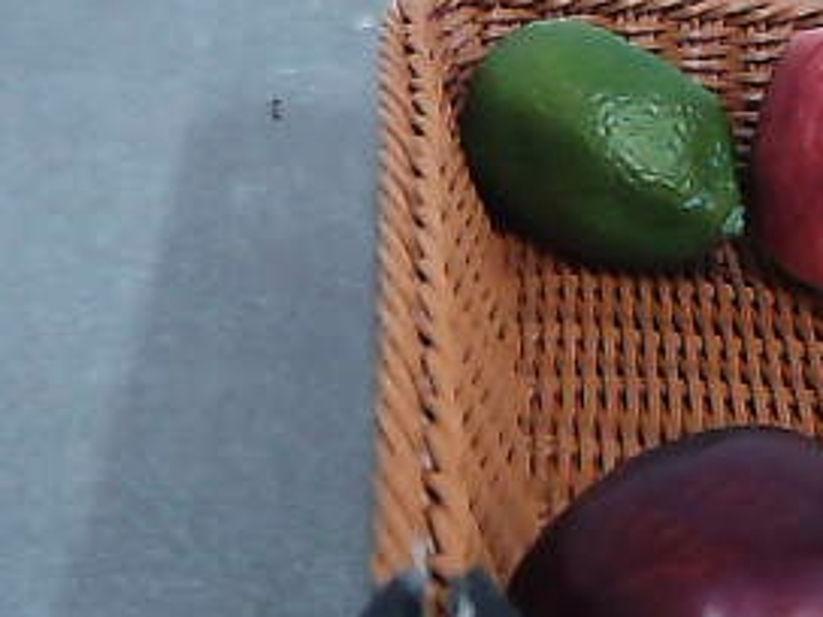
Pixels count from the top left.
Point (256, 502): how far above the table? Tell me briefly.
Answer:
Measured up from the table, point (256, 502) is at 0 mm.
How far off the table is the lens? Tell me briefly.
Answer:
The camera is 210 mm above the table.
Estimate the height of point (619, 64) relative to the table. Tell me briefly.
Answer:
Measured up from the table, point (619, 64) is at 66 mm.
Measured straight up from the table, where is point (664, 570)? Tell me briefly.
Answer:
Point (664, 570) is 68 mm above the table.
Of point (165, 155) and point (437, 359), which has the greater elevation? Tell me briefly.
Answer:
The one that's higher is point (437, 359).
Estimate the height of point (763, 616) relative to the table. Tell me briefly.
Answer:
Measured up from the table, point (763, 616) is at 68 mm.
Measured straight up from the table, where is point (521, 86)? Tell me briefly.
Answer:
Relative to the table, the height of point (521, 86) is 59 mm.
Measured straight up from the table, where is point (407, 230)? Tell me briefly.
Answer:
Point (407, 230) is 64 mm above the table.
